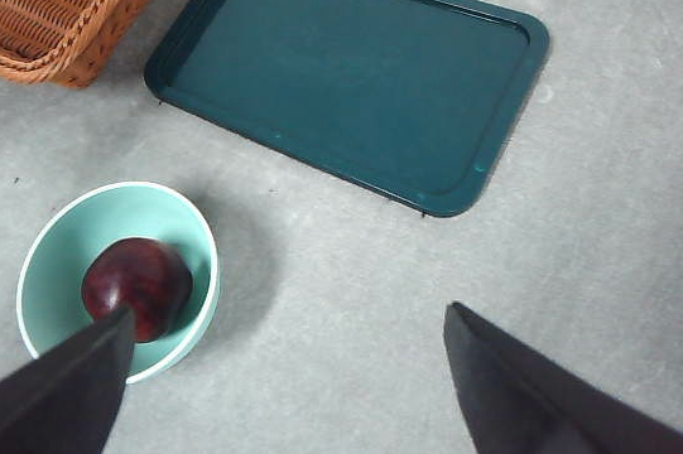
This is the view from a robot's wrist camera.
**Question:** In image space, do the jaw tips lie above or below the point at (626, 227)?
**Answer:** below

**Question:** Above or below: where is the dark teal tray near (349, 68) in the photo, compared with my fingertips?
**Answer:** above

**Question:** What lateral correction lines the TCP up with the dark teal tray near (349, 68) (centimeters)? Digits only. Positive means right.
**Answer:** +4.4

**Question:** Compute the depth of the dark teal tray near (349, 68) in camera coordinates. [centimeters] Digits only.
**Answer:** 41.5

